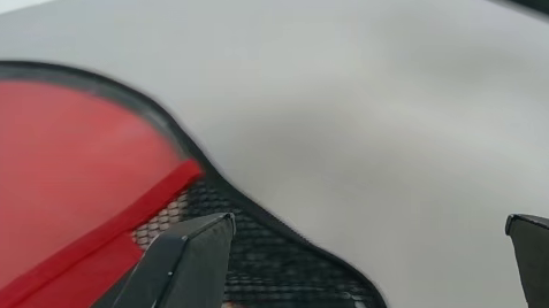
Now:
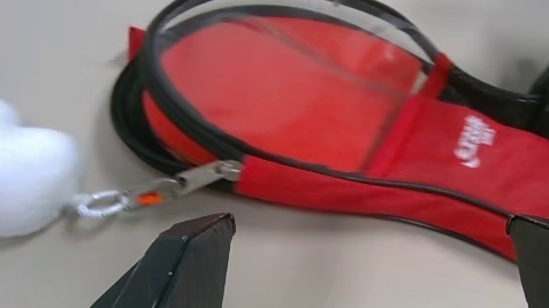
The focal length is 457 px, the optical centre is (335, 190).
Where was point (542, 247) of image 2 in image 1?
on the gripper
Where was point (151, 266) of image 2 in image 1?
on the gripper
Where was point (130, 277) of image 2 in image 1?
on the gripper
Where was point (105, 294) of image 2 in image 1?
on the gripper
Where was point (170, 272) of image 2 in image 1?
on the gripper
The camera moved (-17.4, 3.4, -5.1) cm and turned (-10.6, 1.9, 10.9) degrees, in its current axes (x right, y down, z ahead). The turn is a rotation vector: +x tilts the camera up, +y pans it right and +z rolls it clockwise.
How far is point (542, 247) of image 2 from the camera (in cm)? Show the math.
In image 1: it moves with the camera, so can't triangulate
Depth ≈ 8.9 cm
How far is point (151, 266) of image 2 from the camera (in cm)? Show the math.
In image 1: it moves with the camera, so can't triangulate
Depth ≈ 7.0 cm
